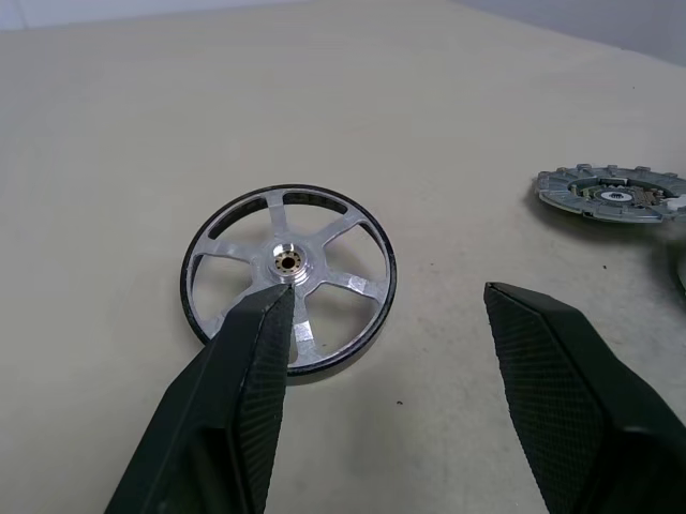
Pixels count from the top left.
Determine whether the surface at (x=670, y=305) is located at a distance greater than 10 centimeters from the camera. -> Yes
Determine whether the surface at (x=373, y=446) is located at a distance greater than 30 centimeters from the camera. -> No
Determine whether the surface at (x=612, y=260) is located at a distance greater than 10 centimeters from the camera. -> Yes
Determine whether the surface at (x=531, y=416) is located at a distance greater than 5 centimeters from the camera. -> Yes
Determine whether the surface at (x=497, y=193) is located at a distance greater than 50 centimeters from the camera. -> No
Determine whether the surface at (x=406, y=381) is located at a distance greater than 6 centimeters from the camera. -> Yes
